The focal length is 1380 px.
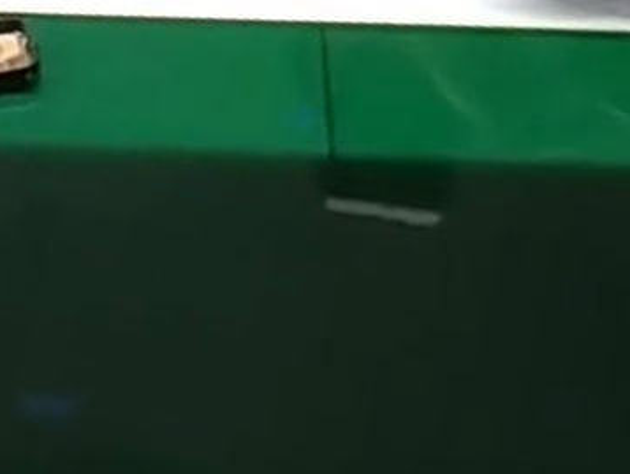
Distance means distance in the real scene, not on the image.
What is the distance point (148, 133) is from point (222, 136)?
0.036 meters

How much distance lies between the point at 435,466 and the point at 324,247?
0.207m

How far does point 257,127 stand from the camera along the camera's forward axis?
0.672 m

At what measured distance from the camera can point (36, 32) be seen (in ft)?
2.138

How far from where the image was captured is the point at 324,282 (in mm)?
1101

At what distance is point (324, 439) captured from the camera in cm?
111.7

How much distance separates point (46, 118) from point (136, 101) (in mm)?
44

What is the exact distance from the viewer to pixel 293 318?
3.562ft

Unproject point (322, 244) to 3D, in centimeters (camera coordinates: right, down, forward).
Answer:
(0.6, 0.5, 109.5)

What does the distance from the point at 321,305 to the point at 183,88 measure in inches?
18.06

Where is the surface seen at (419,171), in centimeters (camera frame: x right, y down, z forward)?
(8.2, -5.1, 109.2)

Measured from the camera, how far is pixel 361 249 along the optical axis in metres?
1.109

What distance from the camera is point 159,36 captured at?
2.162 ft

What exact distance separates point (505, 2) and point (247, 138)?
0.152 m

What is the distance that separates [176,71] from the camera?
26.05 inches

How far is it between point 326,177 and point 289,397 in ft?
0.576

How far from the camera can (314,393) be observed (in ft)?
3.643

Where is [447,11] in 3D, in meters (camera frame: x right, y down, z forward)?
(0.067, -0.114, 0.701)
